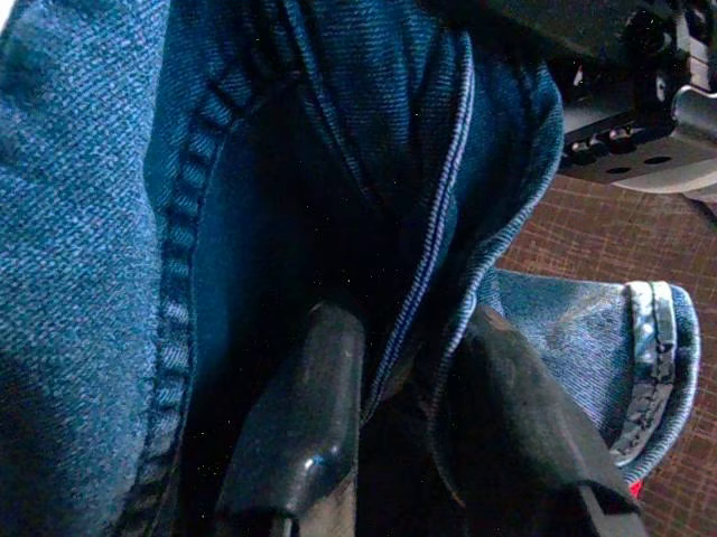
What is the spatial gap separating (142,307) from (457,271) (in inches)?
2.04

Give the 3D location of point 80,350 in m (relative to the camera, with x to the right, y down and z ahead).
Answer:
(-0.038, 0.011, 0.061)

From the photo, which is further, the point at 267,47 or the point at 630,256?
the point at 630,256

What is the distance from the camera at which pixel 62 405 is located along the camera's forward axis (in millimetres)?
61

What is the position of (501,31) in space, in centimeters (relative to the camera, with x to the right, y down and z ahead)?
(2.4, -4.1, 7.8)

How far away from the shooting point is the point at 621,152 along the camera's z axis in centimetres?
10.5

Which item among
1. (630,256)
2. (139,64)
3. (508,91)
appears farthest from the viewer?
(630,256)

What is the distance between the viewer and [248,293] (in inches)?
3.87

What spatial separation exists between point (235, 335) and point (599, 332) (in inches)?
3.57

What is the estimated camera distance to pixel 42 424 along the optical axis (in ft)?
0.20

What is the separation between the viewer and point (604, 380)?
113mm

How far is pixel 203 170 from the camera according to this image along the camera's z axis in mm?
85

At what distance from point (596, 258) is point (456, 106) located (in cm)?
58.7

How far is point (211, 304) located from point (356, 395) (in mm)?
42

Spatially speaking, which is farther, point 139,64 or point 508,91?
point 508,91

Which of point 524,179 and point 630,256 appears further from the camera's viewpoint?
point 630,256

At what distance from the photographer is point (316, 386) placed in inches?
2.45

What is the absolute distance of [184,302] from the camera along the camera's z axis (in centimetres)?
8.2

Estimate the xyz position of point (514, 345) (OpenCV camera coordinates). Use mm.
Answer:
(24, 12, 70)

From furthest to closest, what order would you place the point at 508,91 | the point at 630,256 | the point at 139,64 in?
the point at 630,256 > the point at 508,91 > the point at 139,64

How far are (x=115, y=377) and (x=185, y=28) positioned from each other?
58mm

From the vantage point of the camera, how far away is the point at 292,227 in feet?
0.33
